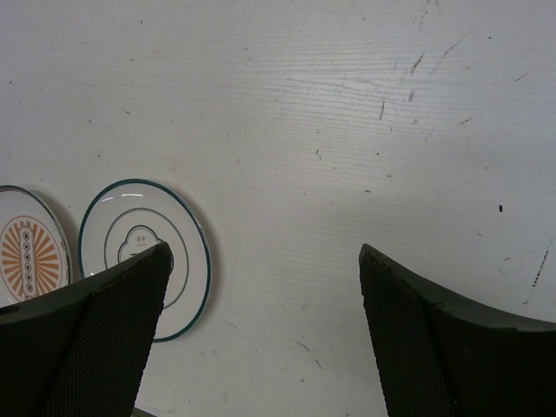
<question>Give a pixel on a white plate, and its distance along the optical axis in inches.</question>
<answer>column 130, row 217, 15 inches</answer>
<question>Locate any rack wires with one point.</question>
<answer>not in the image</answer>
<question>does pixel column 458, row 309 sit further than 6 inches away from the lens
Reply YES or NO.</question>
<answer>NO</answer>
